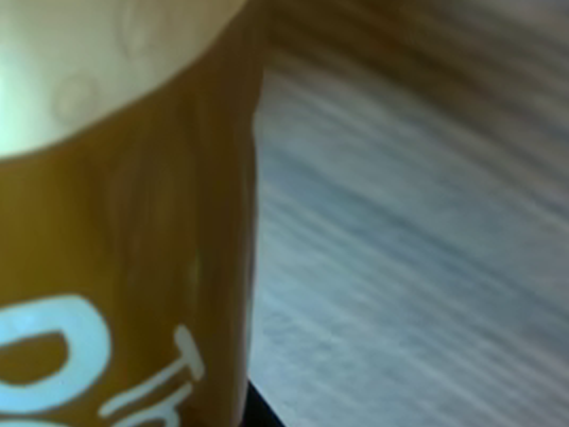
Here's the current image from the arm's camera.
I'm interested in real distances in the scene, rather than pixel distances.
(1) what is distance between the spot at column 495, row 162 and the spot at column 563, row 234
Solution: approx. 2.0 centimeters
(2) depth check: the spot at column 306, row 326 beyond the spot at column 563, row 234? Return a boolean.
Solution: true
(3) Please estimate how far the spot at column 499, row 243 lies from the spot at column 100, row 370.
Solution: approx. 12.7 centimeters
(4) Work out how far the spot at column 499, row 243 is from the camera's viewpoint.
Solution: approx. 16.9 centimeters
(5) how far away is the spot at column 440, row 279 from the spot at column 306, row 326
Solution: approx. 3.8 centimeters
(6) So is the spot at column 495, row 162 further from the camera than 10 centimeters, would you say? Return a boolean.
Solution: true
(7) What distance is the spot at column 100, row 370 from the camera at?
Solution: approx. 5.8 centimeters
